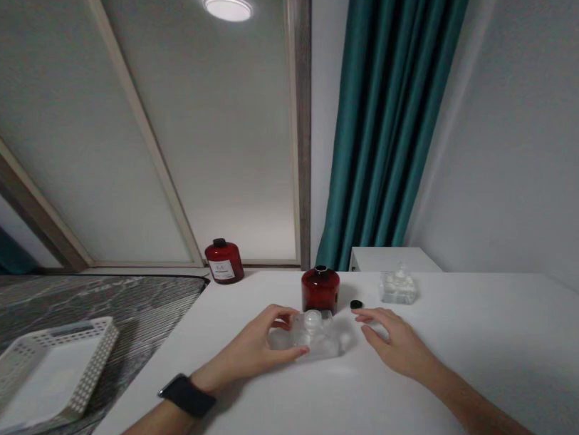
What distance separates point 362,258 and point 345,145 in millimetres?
731

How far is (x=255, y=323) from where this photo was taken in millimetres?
328

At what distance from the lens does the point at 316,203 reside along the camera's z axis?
4.246 ft

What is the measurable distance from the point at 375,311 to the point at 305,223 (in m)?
1.121

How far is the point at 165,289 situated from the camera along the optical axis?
0.855 m

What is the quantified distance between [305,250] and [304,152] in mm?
845

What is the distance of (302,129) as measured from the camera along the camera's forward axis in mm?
1158

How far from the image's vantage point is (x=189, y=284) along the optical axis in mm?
867

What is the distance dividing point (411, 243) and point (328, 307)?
1254 millimetres

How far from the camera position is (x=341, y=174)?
3.621 feet

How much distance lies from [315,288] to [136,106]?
1.414 m

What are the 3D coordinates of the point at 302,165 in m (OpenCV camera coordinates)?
(0.076, -0.363, 1.242)

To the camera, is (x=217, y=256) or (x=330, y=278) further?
(x=217, y=256)

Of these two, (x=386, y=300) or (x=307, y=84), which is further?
(x=307, y=84)

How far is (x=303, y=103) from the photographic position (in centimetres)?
109.4

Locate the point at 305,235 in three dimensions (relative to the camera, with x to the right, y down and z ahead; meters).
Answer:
(0.112, 0.164, 1.509)

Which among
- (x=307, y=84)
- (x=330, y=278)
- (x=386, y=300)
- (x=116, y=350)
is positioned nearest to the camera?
(x=330, y=278)

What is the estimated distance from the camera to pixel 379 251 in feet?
3.748

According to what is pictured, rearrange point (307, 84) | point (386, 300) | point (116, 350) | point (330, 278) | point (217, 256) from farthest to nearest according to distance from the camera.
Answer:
point (307, 84), point (116, 350), point (217, 256), point (386, 300), point (330, 278)

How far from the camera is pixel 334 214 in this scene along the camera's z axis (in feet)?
4.014

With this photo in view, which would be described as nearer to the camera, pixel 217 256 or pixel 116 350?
pixel 217 256

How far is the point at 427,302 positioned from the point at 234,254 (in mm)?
467

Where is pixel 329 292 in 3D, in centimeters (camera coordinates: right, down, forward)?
(7.6, 19.1, 40.4)
